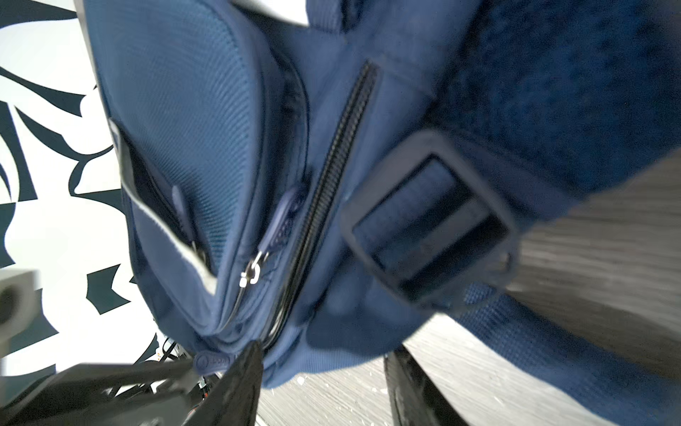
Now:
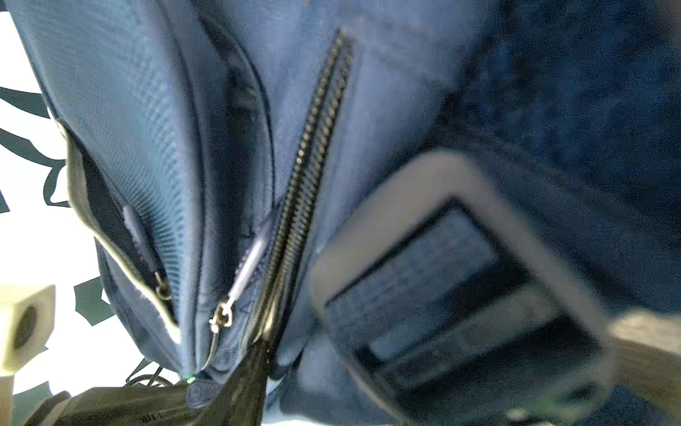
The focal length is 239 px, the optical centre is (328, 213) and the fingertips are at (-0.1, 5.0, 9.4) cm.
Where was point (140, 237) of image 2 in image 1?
[184, 211]
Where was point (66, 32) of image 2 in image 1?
[151, 49]
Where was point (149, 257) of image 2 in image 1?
[189, 228]
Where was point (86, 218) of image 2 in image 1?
[135, 196]
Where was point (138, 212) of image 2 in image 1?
[184, 191]
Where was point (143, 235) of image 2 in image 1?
[186, 209]
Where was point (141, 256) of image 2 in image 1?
[182, 227]
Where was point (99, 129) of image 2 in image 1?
[156, 126]
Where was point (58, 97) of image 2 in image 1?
[119, 100]
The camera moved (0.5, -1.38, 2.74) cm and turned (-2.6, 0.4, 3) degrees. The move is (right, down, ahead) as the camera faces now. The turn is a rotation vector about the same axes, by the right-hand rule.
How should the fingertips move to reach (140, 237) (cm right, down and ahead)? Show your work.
Match in image 1: (184, 211)
Lens distortion: small
Corrected for the turn = (184, 211) rotated by (2.6, -0.4, -3) degrees = (181, 208)
Shift in x = 181 - 140 = 41 px
Pixels from centre = 181 - 328 = -147 px
Depth = (focal length · move right - pixels from centre · move ahead) / shift = (239 · 0.5 - (-147) · 2.74) / 41 = (119.5 - (-402.78)) / 41 = 522.28 / 41 = 12.7 cm
Right of the camera = (x - centre x) · depth / focal length = (140 - 328) · 12.7 / 239 = -10.0 cm
Down from the camera = (y - centre y) · depth / focal length = (237 - 213) · 12.7 / 239 = 1.3 cm
From the fingertips = (right, down, depth) - fingertips = (-10.0, 1.3, 12.7) - (-0.1, 5.0, 9.4) = (-9.9, -3.7, 3.3) cm
Between the fingers? no
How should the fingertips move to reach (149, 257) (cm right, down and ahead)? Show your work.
Match in image 1: (189, 228)
Lens distortion: small
Corrected for the turn = (189, 228) rotated by (2.6, -0.4, -3) degrees = (188, 224)
Shift in x = 188 - 149 = 39 px
Pixels from centre = 188 - 328 = -140 px
Depth = (focal length · move right - pixels from centre · move ahead) / shift = (239 · 0.5 - (-140) · 2.74) / 39 = (119.5 - (-383.6)) / 39 = 503.1 / 39 = 12.9 cm
Right of the camera = (x - centre x) · depth / focal length = (149 - 328) · 12.9 / 239 = -9.7 cm
Down from the camera = (y - centre y) · depth / focal length = (257 - 213) · 12.9 / 239 = 2.4 cm
From the fingertips = (right, down, depth) - fingertips = (-9.7, 2.4, 12.9) - (-0.1, 5.0, 9.4) = (-9.6, -2.6, 3.5) cm
Between the fingers? no
